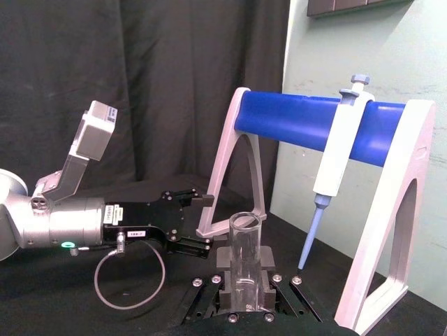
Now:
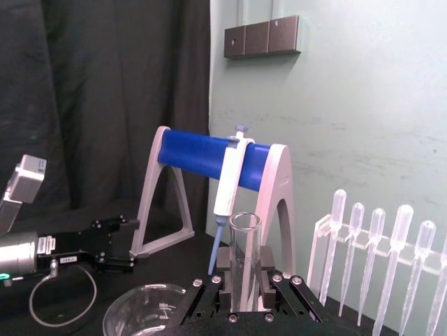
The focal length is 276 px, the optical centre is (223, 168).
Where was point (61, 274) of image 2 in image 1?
[128, 250]
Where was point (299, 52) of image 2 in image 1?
[411, 1]
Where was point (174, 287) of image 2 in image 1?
hidden
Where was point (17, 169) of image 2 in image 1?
[84, 116]
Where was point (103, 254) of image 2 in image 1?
[174, 231]
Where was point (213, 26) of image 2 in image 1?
out of view
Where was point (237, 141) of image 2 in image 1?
[356, 95]
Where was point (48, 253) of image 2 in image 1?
[115, 223]
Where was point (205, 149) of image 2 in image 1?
[300, 111]
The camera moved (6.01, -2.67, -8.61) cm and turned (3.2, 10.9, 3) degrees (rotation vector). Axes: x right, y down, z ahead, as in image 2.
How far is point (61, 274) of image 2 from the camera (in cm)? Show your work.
Match in image 1: (128, 250)
Lens distortion: small
Without the rotation = (128, 250) rotated by (-3.2, -10.9, -3) degrees = (67, 282)
Shift in y = 282 - 274 = 8 px, too small to triangulate
Depth ~ 51.9 cm
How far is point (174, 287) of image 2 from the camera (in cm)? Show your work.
Match in image 1: hidden, so can't triangulate
Depth ~ 32.7 cm
